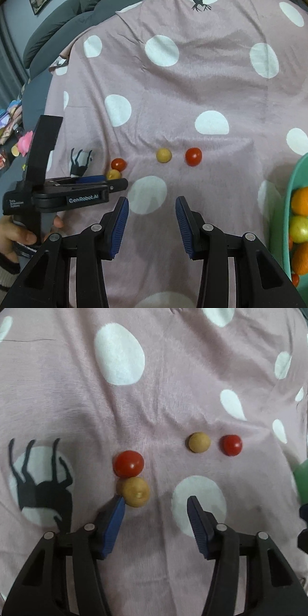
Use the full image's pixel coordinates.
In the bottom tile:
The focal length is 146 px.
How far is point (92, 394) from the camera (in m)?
0.110
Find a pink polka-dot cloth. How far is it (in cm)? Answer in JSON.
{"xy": [158, 390], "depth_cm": 14.3}
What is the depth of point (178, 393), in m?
0.154
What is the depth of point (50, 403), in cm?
9.0
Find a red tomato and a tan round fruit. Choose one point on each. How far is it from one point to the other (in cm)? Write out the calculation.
Red tomato: at (128, 464), depth ≈ 12.9 cm
Tan round fruit: at (135, 489), depth ≈ 11.9 cm
Gap across the image ≈ 2.2 cm
Depth gap = 12.9 - 11.9 = 1.0 cm
Total distance = √(gap across the image² + depth gap²) = √(2.2² + 1.0²) = 2.4 cm
